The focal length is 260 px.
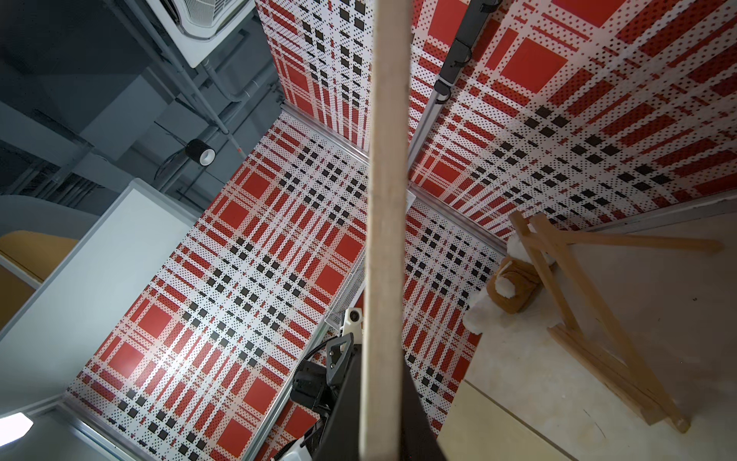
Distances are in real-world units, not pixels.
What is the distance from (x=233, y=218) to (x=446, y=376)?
82.4 centimetres

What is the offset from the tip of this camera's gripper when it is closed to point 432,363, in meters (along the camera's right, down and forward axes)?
(0.191, 0.351, 0.717)

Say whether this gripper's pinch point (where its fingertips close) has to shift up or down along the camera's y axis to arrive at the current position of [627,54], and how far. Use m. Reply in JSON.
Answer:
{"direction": "up", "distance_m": 0.263}

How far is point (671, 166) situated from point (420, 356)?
702mm

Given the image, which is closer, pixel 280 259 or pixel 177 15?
pixel 280 259

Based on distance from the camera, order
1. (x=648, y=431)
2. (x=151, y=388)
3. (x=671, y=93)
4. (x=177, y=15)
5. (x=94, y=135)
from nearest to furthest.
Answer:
1. (x=648, y=431)
2. (x=671, y=93)
3. (x=151, y=388)
4. (x=177, y=15)
5. (x=94, y=135)

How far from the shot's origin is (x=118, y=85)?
1662 mm

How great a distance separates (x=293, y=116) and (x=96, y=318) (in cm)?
84.7

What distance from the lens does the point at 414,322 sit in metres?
0.83

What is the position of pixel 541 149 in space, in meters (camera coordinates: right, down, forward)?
(0.350, -0.147, 0.529)

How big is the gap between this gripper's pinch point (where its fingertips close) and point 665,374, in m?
0.47

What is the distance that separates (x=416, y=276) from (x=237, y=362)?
1.947 ft

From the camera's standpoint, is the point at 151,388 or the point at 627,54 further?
the point at 151,388

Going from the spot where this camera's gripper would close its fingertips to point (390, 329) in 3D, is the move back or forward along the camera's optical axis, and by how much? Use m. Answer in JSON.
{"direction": "back", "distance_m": 0.034}

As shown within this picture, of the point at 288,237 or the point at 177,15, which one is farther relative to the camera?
the point at 177,15

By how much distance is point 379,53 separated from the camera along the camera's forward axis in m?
0.06

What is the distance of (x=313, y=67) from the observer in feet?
2.21

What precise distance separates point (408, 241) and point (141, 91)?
6.943ft

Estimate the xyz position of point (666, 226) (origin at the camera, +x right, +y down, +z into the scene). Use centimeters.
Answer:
(50.7, 0.0, 44.1)

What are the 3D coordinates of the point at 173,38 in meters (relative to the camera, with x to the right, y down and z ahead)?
(-1.153, -1.023, 1.500)

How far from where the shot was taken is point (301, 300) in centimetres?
80.1

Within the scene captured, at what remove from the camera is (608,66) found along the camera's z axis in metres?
0.36

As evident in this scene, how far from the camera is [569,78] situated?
39.7 cm

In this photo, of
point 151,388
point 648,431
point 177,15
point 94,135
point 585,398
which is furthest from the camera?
point 94,135

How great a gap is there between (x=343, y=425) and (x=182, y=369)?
0.92m

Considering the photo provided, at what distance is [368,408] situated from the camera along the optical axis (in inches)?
2.37

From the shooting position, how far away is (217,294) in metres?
0.78
